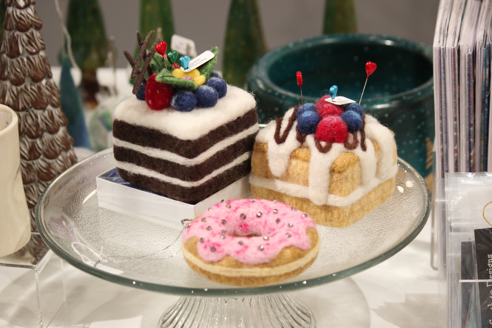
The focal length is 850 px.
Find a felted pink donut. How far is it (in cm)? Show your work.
Location: (250, 242)
Edge pixels: (181, 245), (319, 239)
Span in pixels = √((319 − 181)² + (245 − 239)²) = 138 px
Actual span ≈ 8.9 cm
Depth = focal length × actual span ÷ span in pixels = 850 × 8.9 ÷ 138 = 54.8 cm
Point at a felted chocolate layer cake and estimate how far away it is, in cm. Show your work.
Location: (185, 146)
Edge pixels: (114, 153), (254, 137)
Span in pixels = √((254 − 114)² + (153 − 137)²) = 141 px
Actual span ≈ 10.1 cm
Depth = focal length × actual span ÷ span in pixels = 850 × 10.1 ÷ 141 = 60.9 cm
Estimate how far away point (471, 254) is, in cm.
61.4
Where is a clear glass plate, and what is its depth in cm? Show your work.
Location: (172, 275)
Edge pixels: (39, 231), (414, 237)
Span in pixels = √((414 − 39)² + (237 − 231)²) = 375 px
Actual span ≈ 26.2 cm
Depth = focal length × actual span ÷ span in pixels = 850 × 26.2 ÷ 375 = 59.4 cm
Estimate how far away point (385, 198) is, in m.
0.638
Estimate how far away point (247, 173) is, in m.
0.653
